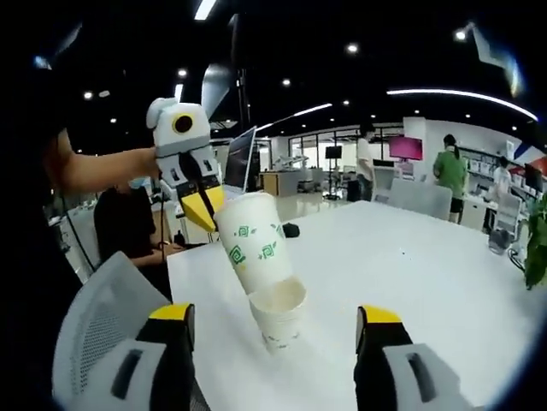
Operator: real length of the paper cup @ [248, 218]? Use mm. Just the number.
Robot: 84
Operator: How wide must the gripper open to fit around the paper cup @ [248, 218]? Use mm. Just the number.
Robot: 56
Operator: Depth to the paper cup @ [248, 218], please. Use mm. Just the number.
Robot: 159
